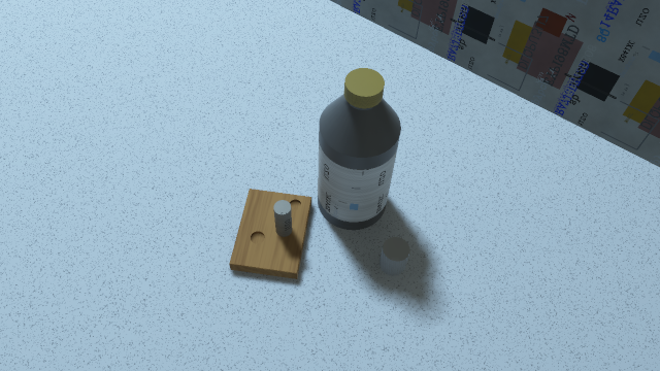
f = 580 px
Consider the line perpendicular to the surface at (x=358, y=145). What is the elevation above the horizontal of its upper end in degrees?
33
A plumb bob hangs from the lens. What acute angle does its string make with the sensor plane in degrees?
55
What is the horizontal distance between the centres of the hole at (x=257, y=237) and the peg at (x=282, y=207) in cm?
2.5
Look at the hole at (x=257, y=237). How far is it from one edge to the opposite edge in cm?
1.3
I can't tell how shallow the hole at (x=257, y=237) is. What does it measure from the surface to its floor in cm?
0.3
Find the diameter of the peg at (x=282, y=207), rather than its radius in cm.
1.5
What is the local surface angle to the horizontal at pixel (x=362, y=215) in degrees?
90
